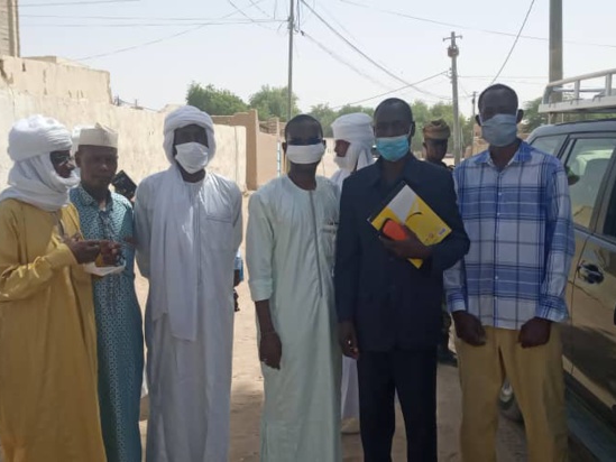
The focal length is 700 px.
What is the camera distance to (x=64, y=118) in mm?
11642

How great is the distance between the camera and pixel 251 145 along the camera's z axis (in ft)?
83.2

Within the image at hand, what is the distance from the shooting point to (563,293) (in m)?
2.84

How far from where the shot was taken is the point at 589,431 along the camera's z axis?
3091 millimetres

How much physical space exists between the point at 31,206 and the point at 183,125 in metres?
0.82

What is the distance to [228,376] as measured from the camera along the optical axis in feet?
11.3

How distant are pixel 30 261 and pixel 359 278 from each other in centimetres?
133

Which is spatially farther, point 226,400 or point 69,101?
point 69,101

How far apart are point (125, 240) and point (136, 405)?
78 cm

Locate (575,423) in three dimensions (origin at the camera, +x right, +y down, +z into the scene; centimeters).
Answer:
(124, 89, 320)

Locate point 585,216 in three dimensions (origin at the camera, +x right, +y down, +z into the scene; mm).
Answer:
(1420, -72, 3539)

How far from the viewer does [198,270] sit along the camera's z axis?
3295 millimetres

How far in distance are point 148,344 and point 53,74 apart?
15.4 m

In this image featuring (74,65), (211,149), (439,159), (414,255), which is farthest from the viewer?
(74,65)

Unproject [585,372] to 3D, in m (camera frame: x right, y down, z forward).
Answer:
(1.28, 0.65, 3.18)

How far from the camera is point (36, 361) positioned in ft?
9.16

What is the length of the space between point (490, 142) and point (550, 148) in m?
1.38

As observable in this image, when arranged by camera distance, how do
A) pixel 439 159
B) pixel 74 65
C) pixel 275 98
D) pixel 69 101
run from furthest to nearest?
1. pixel 275 98
2. pixel 74 65
3. pixel 69 101
4. pixel 439 159

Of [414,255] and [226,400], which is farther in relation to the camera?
[226,400]

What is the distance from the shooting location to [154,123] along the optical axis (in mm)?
17002

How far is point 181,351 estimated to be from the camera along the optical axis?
3.35 meters

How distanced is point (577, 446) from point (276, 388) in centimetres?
141

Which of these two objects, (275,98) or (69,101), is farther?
(275,98)
